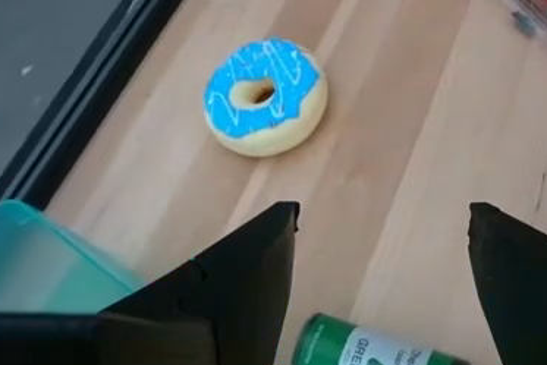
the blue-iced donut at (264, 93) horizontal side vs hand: left
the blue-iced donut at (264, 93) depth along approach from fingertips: 21.2cm
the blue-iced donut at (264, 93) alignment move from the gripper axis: left 5.8cm, down 2.4cm
